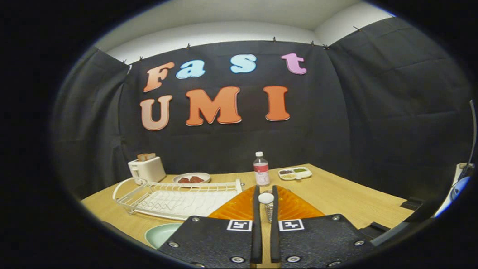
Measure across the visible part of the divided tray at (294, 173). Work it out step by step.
Real size ≈ 16.3 cm
Opposite edges: (278, 174), (312, 172)
Apparent size = √((312 - 278)² + (174 - 172)²) = 34 px
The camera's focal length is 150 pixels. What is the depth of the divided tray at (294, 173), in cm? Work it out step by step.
Depth = focal length × real size / apparent size = 150 × 16.3 / 34 = 71.9 cm
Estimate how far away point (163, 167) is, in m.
0.783
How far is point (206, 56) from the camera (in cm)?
79.0
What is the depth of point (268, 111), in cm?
86.0
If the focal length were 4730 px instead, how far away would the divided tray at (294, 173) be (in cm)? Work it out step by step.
Depth = focal length × real size / apparent size = 4730 × 16.3 / 34 = 2267.6 cm
